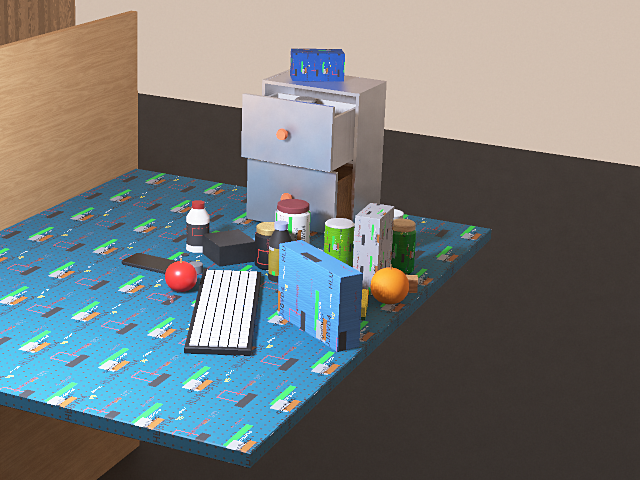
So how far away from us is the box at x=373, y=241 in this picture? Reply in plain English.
About 9.8 ft.
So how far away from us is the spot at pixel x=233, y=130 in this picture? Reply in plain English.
About 25.3 ft.
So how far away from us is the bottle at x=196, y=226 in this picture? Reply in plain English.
About 10.5 ft.
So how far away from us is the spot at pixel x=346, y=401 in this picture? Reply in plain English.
About 14.8 ft.
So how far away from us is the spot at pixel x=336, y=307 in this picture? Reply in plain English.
About 8.9 ft.
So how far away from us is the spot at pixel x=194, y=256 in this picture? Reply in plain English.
About 10.5 ft.
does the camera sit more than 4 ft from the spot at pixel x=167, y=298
Yes
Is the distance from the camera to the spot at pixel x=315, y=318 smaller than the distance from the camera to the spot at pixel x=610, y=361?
Yes
